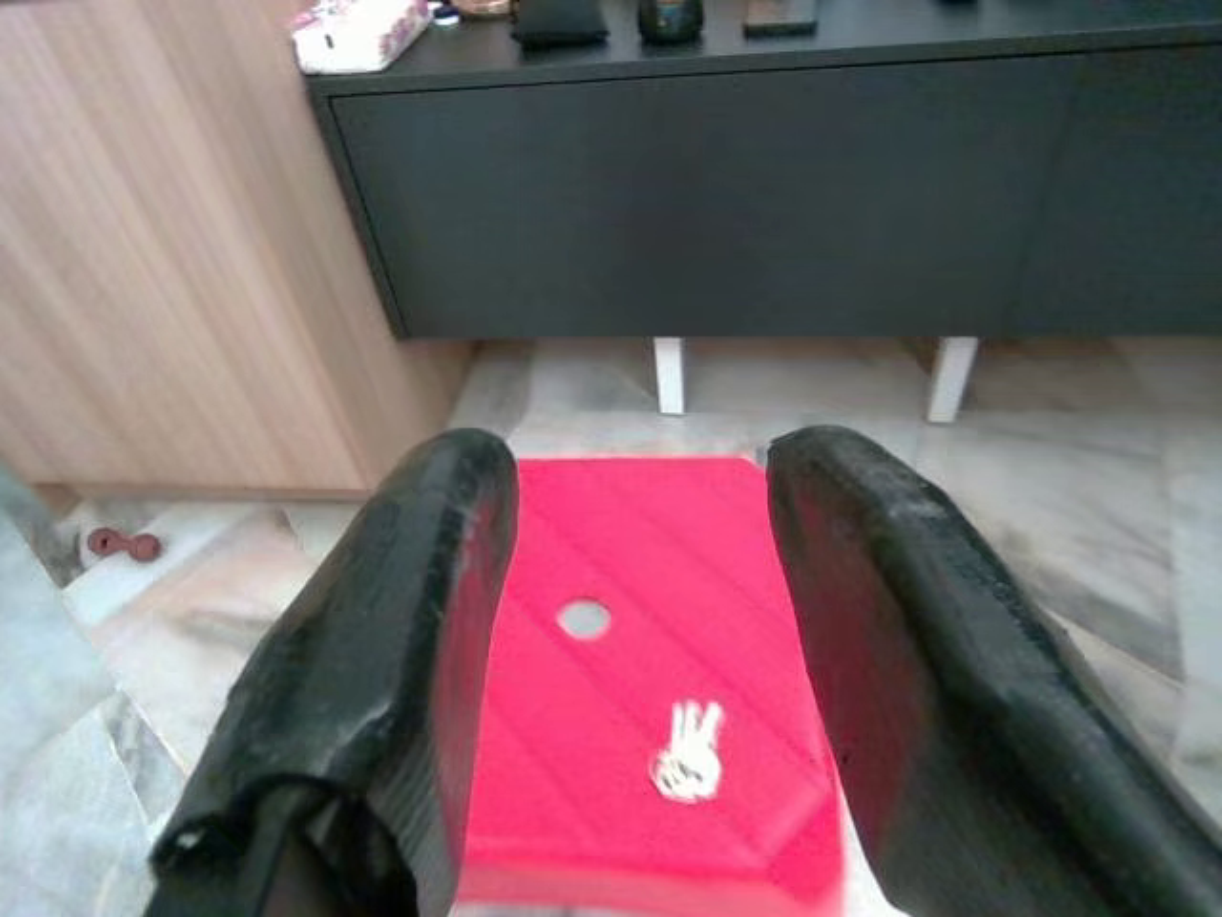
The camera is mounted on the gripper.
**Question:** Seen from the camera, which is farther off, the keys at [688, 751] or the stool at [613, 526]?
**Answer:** the stool

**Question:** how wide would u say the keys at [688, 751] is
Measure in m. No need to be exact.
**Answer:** 0.03 m

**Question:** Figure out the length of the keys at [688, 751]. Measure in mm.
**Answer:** 50 mm

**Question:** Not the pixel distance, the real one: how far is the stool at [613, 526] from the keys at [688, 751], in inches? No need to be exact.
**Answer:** 6 in

